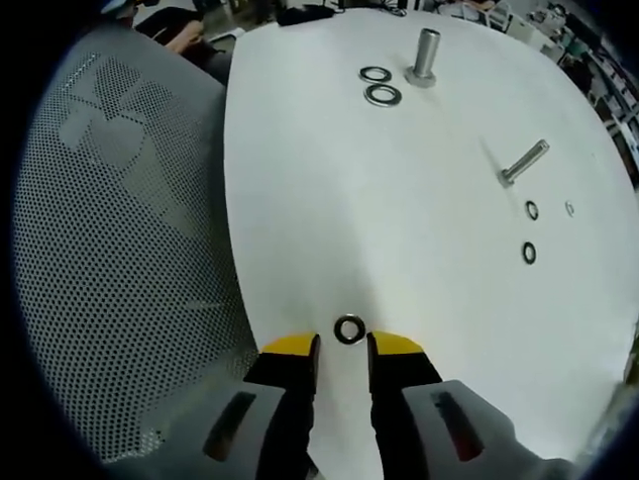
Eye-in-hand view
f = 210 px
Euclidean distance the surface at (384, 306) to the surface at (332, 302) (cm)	3.3
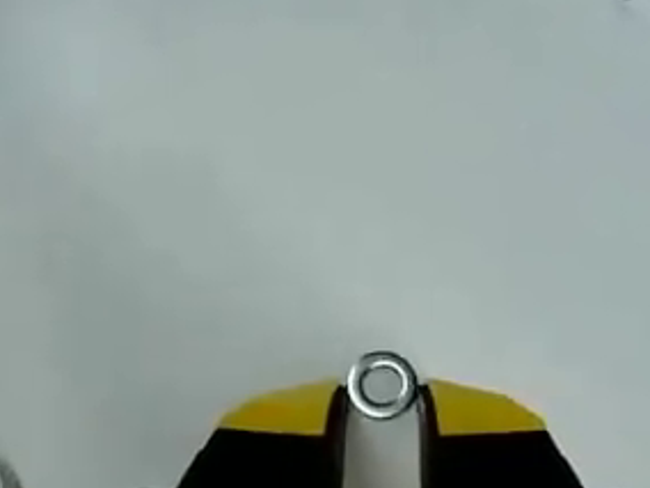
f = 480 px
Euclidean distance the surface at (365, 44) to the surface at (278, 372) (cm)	14.3
